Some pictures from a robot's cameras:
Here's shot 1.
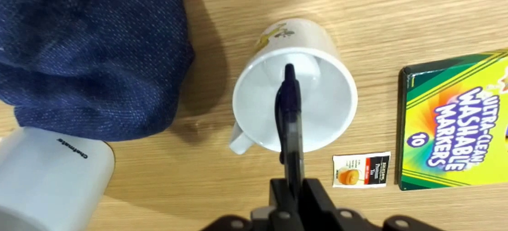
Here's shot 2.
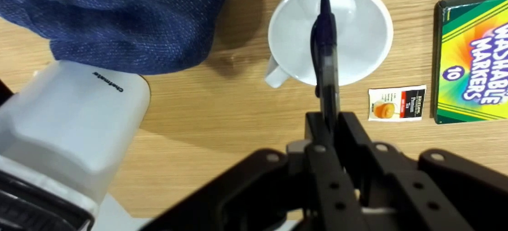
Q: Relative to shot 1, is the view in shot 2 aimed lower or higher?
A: lower
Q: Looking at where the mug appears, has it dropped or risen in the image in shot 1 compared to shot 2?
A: dropped
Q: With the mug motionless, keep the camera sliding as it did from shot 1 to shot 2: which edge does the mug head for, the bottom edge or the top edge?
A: the top edge
